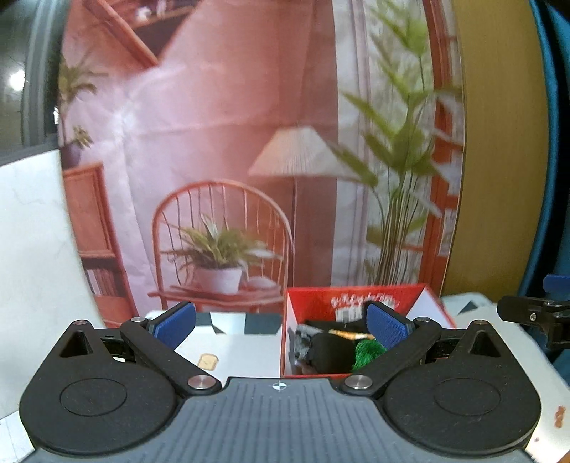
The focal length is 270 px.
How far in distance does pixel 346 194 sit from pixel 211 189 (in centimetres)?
32.6

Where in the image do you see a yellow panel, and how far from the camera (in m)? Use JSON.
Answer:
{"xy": [499, 160], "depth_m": 0.508}

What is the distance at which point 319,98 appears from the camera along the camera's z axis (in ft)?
1.785

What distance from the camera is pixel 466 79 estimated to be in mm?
481

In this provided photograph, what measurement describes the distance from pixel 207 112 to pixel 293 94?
0.202 meters

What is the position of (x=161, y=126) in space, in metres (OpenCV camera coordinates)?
(-0.290, -0.269, 0.568)

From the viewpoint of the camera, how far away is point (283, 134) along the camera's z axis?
58.1 centimetres

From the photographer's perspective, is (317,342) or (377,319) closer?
(377,319)

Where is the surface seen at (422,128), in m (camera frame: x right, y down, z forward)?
(0.348, -0.266, 0.548)

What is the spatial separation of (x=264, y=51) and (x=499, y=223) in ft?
2.458

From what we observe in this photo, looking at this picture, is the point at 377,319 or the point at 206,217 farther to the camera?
the point at 206,217

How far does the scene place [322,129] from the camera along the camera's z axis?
0.572m

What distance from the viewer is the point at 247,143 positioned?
0.590 m

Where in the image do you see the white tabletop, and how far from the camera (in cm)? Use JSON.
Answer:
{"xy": [246, 352], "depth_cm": 49.1}

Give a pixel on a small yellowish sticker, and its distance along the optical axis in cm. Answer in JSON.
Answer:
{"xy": [207, 361], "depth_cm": 46.4}

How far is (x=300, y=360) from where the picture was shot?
14.03 inches

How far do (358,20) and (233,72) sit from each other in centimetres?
33.2

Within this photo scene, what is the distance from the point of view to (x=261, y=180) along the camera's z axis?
0.620 m

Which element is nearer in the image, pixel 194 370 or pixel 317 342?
pixel 194 370

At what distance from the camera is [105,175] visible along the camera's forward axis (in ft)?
2.007
